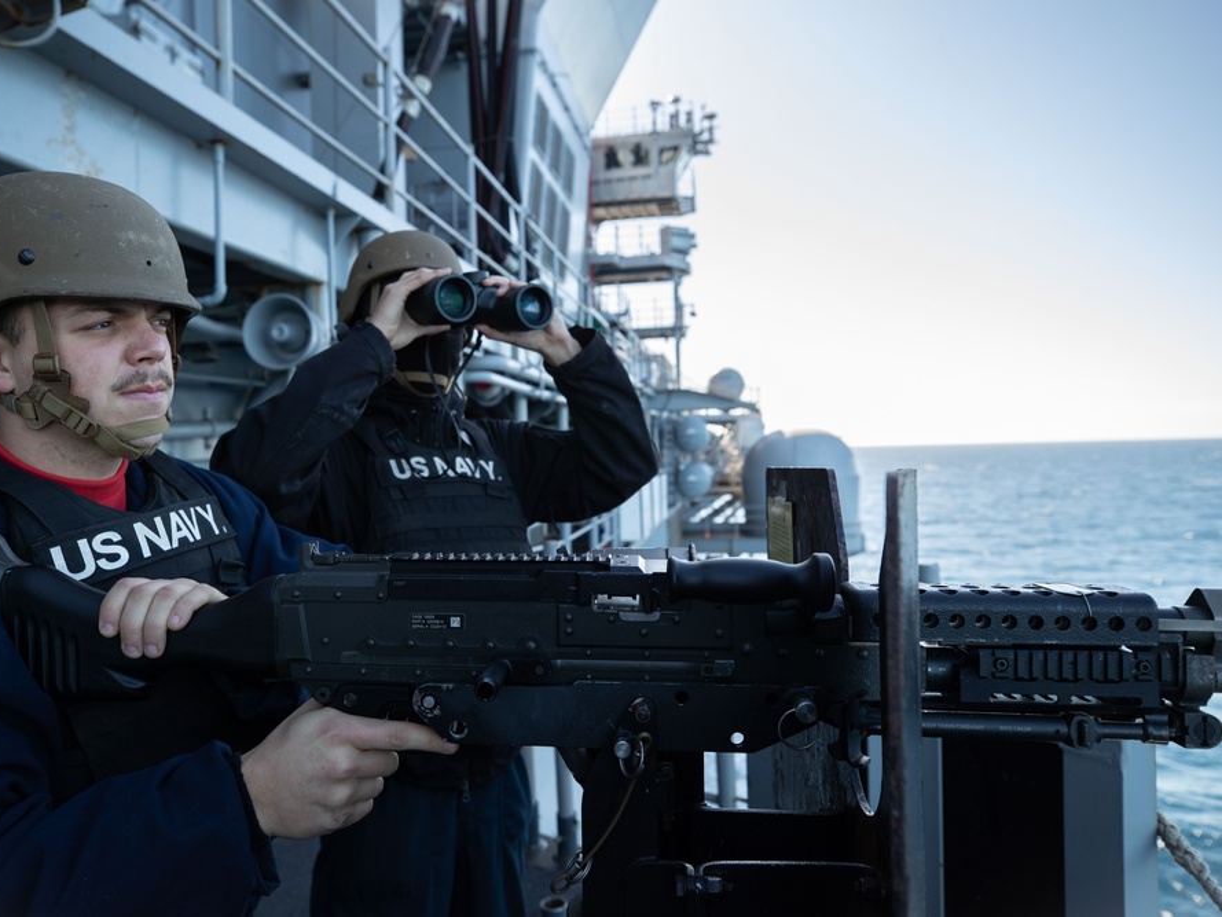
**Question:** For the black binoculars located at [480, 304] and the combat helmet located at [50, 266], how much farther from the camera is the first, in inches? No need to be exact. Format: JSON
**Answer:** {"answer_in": 20}

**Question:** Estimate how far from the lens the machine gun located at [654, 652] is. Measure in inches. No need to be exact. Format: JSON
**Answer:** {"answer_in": 34}

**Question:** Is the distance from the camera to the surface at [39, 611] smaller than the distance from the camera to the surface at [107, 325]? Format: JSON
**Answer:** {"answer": true}

